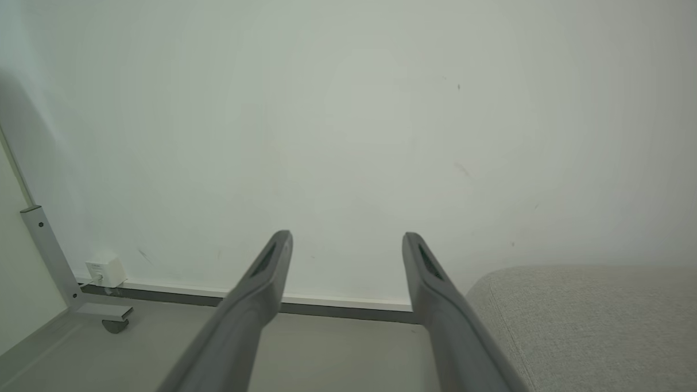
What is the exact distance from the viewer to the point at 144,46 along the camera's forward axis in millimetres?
641

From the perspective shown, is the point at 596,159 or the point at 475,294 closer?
the point at 475,294

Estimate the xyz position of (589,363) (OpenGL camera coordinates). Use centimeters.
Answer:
(22.9, -15.8, -24.1)

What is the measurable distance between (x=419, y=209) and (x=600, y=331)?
410 mm

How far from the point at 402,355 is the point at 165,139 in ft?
2.61

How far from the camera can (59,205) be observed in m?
0.84

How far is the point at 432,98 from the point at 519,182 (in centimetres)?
25.7

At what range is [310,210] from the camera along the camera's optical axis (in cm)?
70.1

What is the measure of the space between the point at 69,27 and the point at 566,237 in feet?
4.08

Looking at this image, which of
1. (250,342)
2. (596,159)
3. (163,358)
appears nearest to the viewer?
(250,342)

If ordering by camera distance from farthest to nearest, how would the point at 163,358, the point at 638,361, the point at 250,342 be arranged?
the point at 163,358
the point at 638,361
the point at 250,342

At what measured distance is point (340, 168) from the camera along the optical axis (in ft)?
2.14

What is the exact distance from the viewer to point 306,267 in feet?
2.49

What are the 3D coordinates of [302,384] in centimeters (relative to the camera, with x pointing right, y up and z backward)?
(-10.7, -42.9, -59.7)

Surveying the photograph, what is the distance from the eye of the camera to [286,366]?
646mm

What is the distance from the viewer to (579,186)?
1.882 feet

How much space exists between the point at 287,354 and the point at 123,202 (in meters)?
0.63

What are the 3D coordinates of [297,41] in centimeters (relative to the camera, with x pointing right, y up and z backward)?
(-10.2, 30.7, -58.3)

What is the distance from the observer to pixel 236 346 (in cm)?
6.5

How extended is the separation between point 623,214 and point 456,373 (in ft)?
2.50

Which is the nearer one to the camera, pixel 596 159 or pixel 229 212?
pixel 596 159

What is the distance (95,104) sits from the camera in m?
0.71
